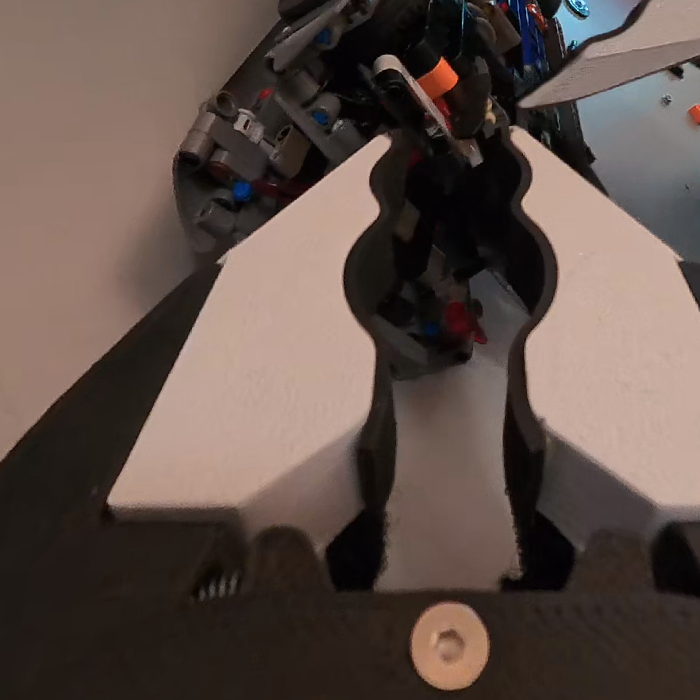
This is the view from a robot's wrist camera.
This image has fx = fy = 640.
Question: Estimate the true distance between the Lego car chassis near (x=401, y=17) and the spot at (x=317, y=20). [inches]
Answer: Looks like 0.9 in.

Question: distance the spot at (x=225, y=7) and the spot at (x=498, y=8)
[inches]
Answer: It comes to 4.6 in.

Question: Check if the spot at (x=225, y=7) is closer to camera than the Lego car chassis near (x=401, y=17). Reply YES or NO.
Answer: NO

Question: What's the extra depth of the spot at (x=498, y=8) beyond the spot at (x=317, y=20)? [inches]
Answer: My estimate is 2.1 in.

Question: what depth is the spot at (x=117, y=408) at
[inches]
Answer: 3.2 in.

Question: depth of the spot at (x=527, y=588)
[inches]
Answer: Approximately 8.4 in.

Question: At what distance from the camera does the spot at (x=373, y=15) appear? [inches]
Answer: Looks like 5.7 in.

